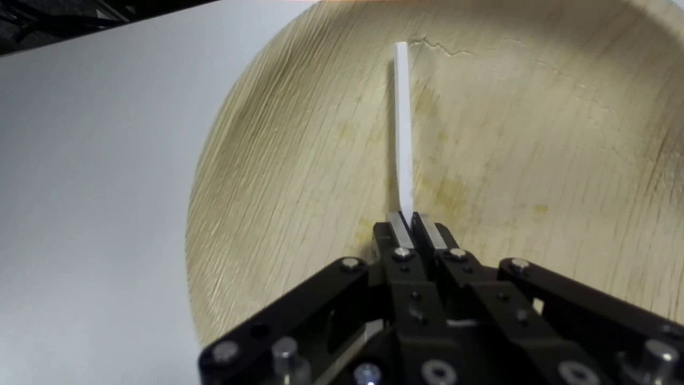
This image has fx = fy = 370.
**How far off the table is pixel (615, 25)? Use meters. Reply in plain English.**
Relative to the table, the height of pixel (615, 25) is 0.02 metres.

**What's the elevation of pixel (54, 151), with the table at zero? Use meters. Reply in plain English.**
Relative to the table, the height of pixel (54, 151) is 0.00 metres.

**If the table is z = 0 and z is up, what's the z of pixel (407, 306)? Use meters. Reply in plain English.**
Pixel (407, 306) is 0.09 metres above the table.

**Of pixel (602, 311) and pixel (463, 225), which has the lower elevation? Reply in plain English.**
The one that's lower is pixel (463, 225).

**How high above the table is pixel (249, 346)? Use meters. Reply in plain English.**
Pixel (249, 346) is 0.10 metres above the table.

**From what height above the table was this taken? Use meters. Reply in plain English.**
The lens's height over the table is 0.18 metres.

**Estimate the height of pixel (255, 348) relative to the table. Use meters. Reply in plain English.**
Relative to the table, the height of pixel (255, 348) is 0.10 metres.

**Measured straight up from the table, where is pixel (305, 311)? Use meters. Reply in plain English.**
Relative to the table, the height of pixel (305, 311) is 0.08 metres.

